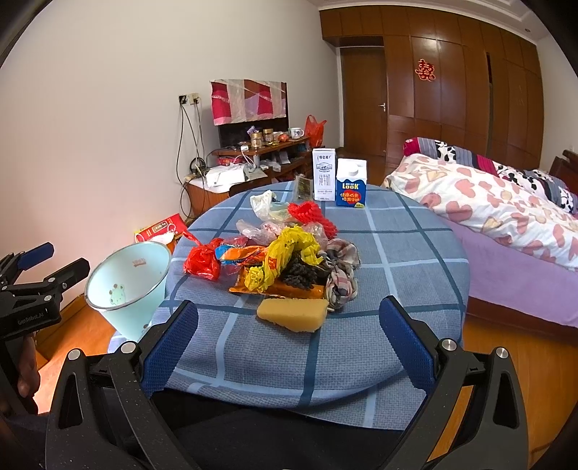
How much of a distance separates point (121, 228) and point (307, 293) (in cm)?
145.7

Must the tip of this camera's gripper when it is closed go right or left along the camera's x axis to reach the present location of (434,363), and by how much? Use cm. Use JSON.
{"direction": "right", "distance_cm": 5.0}

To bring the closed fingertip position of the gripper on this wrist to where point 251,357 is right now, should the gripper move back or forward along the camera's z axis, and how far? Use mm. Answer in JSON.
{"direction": "forward", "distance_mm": 85}

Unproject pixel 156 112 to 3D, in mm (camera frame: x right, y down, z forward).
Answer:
(-885, -856, 1168)

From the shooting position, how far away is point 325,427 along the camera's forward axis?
0.539 feet

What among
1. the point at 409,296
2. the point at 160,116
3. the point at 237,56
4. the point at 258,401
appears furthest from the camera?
the point at 237,56

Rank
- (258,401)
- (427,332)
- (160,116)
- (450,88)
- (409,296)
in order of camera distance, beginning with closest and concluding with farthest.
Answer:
1. (427,332)
2. (258,401)
3. (409,296)
4. (160,116)
5. (450,88)

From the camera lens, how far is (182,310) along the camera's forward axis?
9.3 centimetres

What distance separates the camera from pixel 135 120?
106.0 centimetres

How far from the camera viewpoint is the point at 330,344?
221 mm

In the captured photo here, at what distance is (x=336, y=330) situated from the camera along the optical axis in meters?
0.235

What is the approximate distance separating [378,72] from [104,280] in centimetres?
428.1

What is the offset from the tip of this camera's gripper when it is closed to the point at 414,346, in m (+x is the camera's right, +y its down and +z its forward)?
(0.048, 0.005, -0.061)

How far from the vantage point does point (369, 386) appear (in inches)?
7.21

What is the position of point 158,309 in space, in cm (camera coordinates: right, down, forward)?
(-20.6, 11.6, 30.6)

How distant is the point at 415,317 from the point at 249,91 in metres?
1.905

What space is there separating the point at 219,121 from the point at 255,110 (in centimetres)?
43.0

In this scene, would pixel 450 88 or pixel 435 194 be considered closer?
pixel 435 194

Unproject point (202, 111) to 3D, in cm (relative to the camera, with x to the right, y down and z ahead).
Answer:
(-65.6, -98.9, 146.6)

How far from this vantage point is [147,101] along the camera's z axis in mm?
1072

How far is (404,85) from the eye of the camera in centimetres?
232.5

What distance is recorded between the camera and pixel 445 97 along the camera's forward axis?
2.049m

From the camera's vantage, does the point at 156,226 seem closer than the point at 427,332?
No

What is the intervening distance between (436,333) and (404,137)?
343.1 cm

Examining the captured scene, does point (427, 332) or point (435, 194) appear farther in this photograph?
point (435, 194)

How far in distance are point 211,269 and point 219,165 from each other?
1.614 metres

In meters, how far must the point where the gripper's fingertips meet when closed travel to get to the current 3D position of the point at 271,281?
0.146
